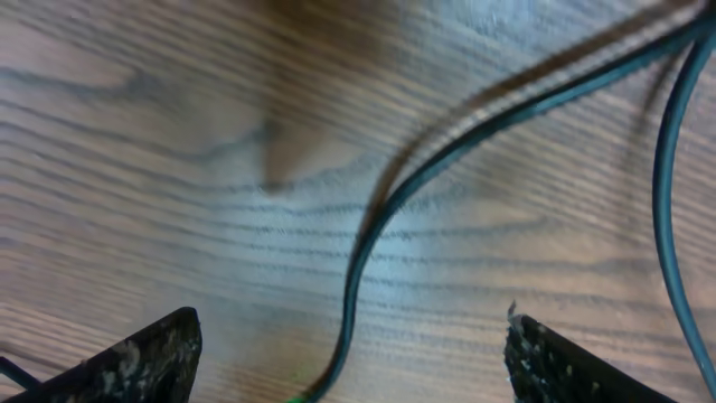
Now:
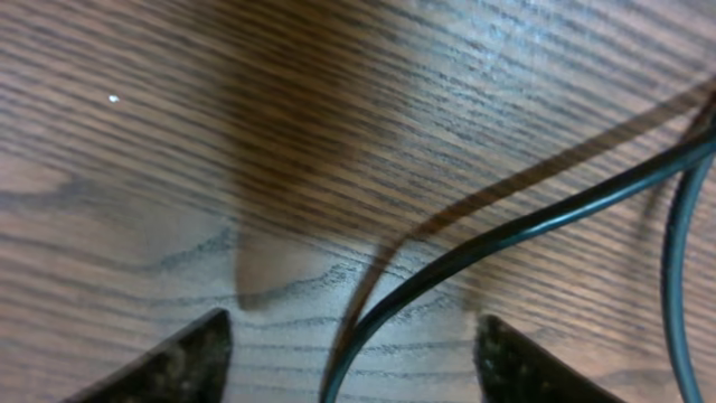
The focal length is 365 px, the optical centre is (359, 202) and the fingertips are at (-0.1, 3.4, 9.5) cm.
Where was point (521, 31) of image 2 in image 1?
out of view
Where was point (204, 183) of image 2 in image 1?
[250, 77]
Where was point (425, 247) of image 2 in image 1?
[443, 139]
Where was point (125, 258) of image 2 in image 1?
[183, 147]
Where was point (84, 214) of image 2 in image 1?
[148, 107]
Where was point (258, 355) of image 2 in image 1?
[295, 239]
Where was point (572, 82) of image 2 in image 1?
out of view
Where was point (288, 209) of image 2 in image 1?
[323, 102]
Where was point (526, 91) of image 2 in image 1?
out of view
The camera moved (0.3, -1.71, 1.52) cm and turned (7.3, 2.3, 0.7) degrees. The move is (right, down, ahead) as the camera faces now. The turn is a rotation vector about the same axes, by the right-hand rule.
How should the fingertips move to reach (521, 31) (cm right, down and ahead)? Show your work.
Same point in image 1: out of view, so can't triangulate
Depth by eye: about 7.6 cm
Right of the camera = (x - centre x) * depth / focal length = (521 - 359) * 7.6 / 365 = 3.4 cm
Down from the camera = (y - centre y) * depth / focal length = (31 - 202) * 7.6 / 365 = -3.6 cm
From the fingertips = (right, down, depth) - fingertips = (3.4, -3.6, 7.6) - (-0.1, 3.4, 9.5) = (3.5, -7.0, -1.9) cm
If I closed now, would that point be between the fingertips? no
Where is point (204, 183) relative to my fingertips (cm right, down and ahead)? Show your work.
Same point in image 1: (250, 77)
Lens distortion: small
With the camera's turn undone = (250, 77) rotated by (-7.3, -2.3, -0.7) degrees = (237, 127)
Parallax in y = 127 - 183 = -56 px
Pixels from centre = 127 - 202 = -75 px
Depth = (focal length * move down - pixels from centre * move ahead) / parallax = (365 * (-1.71) - (-75) * 1.52) / (-56) = (-624.15 - (-114)) / (-56) = -510.15 / (-56) = 9.1 cm
Right of the camera = (x - centre x) * depth / focal length = (204 - 359) * 9.1 / 365 = -3.9 cm
Down from the camera = (y - centre y) * depth / focal length = (183 - 202) * 9.1 / 365 = -0.5 cm
From the fingertips = (right, down, depth) - fingertips = (-3.9, -0.5, 9.1) - (-0.1, 3.4, 9.5) = (-3.8, -3.9, -0.4) cm
If I closed now, would that point be between the fingertips? no
